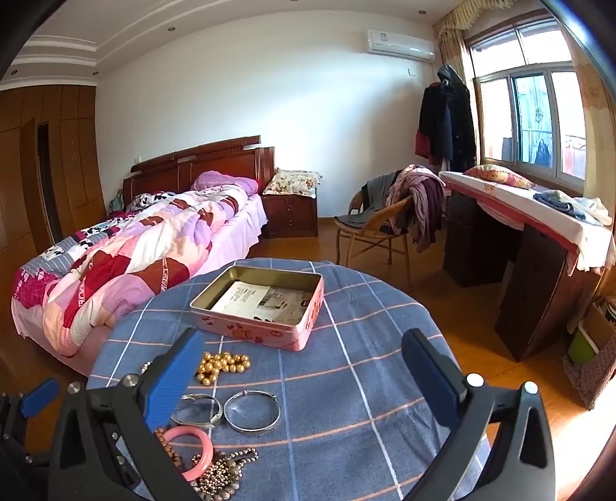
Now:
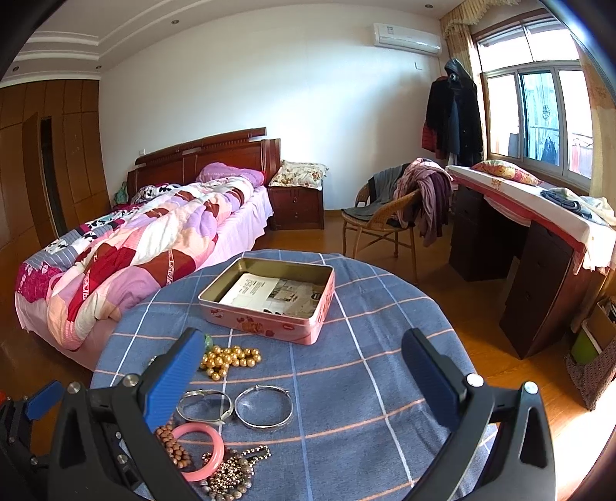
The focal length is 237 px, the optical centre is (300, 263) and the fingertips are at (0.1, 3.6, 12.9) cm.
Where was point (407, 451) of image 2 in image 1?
[393, 455]
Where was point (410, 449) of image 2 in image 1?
[396, 453]
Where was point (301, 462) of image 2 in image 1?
[288, 464]
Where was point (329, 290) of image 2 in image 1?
[317, 297]
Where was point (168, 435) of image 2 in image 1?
[160, 437]
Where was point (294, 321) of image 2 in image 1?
[283, 328]
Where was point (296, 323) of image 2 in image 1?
[284, 330]
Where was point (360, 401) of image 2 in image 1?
[347, 406]
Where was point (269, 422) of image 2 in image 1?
[257, 426]
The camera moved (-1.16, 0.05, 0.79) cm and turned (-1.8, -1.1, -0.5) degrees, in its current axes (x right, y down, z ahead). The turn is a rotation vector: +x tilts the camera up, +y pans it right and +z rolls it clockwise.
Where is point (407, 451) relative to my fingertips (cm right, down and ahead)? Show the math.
In image 1: (393, 455)
Lens distortion: too large to triangulate
Estimated depth ≈ 15.9 cm
Right of the camera ≈ 10.5 cm
Down from the camera ≈ 18.5 cm
Offset = (right, down, depth) - fingertips = (10.5, 18.5, 15.9) - (0.1, 3.6, 12.9) = (10.4, 14.9, 3.0) cm
Would closing now pinch that exact spot? no
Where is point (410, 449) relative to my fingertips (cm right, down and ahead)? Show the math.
In image 1: (396, 453)
Lens distortion: too large to triangulate
Estimated depth ≈ 15.9 cm
Right of the camera ≈ 10.8 cm
Down from the camera ≈ 18.3 cm
Offset = (right, down, depth) - fingertips = (10.8, 18.3, 15.9) - (0.1, 3.6, 12.9) = (10.7, 14.7, 3.0) cm
Would closing now pinch that exact spot? no
